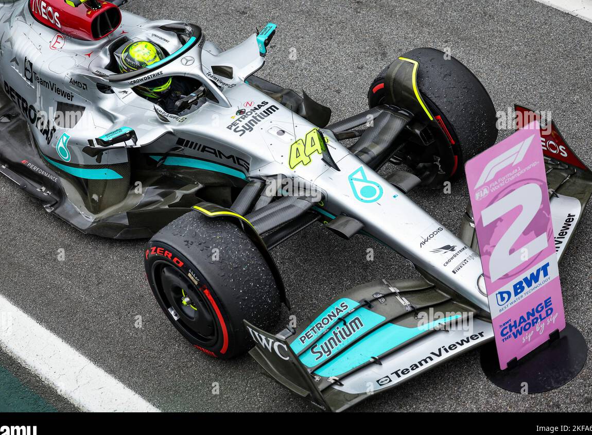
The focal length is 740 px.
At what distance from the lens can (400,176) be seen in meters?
4.54

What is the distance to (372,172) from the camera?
4.47m

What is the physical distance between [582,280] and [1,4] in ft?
15.9

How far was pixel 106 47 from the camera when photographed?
5240mm

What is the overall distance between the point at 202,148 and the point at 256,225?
2.71 feet

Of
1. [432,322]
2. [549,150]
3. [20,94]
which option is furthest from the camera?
[20,94]

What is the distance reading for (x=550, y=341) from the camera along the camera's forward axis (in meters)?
4.06

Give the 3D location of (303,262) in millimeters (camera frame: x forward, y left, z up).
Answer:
(4928, -50, -303)

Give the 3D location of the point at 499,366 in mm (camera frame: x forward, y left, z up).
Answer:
(3998, -1102, -808)

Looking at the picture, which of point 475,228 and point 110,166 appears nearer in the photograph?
point 475,228

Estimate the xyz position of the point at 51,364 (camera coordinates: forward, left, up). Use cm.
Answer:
(449, 149, -90)

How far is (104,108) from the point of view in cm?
498

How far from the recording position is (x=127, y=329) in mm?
4638

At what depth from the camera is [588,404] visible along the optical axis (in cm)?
392

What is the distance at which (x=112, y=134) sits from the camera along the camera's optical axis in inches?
186

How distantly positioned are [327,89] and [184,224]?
266 cm

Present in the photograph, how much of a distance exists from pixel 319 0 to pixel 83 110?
305 cm

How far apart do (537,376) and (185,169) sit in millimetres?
2560

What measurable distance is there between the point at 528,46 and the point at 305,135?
2.97 meters

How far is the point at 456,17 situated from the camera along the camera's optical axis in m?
6.92

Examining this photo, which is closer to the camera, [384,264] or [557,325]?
[557,325]

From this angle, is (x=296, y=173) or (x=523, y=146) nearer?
(x=523, y=146)

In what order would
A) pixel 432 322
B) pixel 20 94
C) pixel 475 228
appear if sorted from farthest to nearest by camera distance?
pixel 20 94 → pixel 432 322 → pixel 475 228
